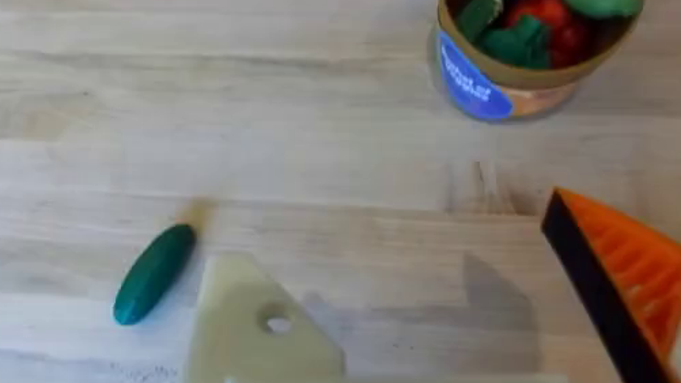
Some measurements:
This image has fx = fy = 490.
the dark green vegetable at x=156, y=268 estimated length: 9.4cm
width of the dark green vegetable at x=156, y=268: 3.4cm
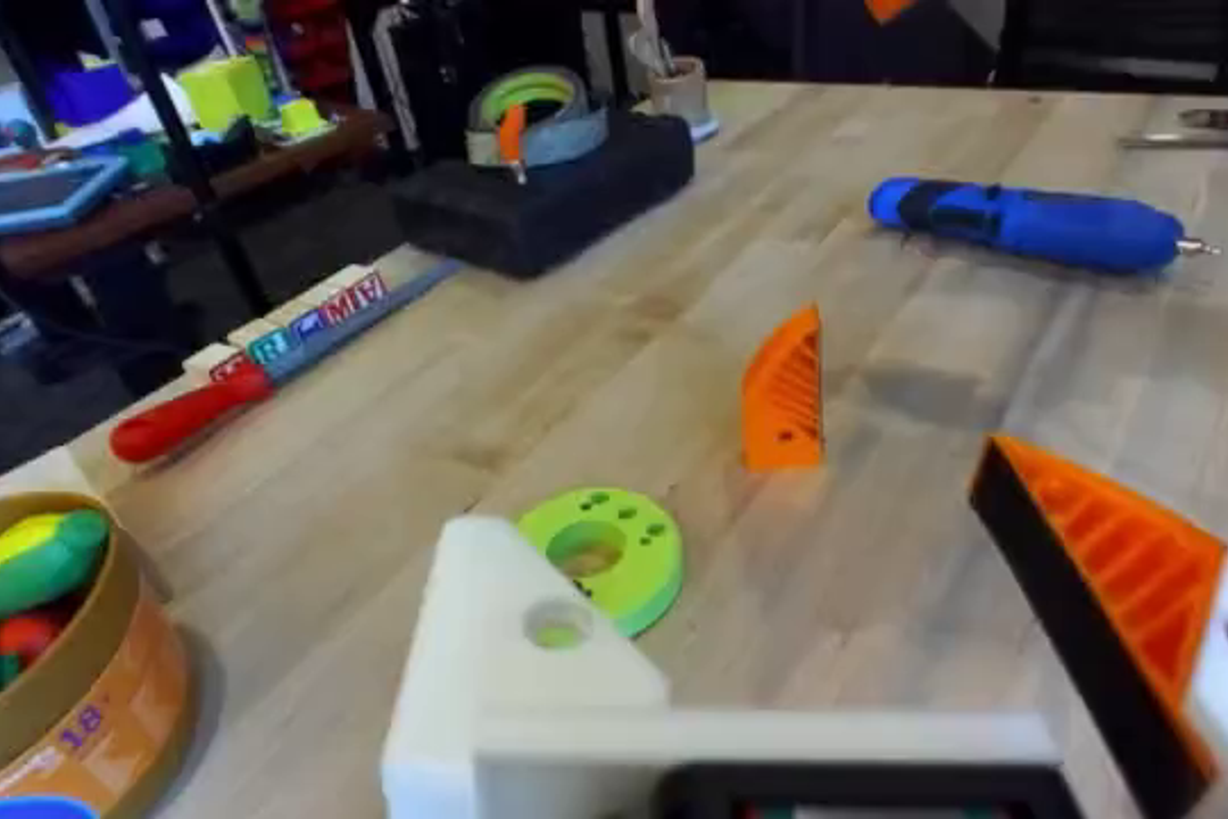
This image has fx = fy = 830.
width of the blue screwdriver at x=1110, y=235: 4.6cm
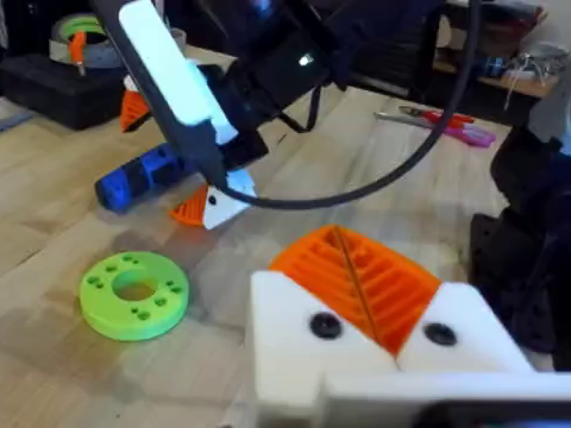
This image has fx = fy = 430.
width of the lime-green disc at x=135, y=285: 8.6cm
